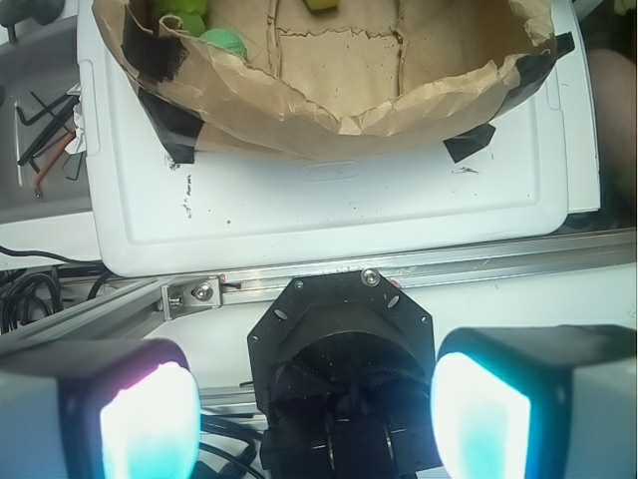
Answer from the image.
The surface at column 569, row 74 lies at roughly 25.6 centimeters from the camera.
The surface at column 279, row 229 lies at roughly 27.6 centimeters from the camera.
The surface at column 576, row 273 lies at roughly 26.6 centimeters from the camera.
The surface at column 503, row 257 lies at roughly 27.3 centimeters from the camera.
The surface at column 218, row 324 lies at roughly 28.6 centimeters from the camera.
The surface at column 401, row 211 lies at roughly 26.9 centimeters from the camera.
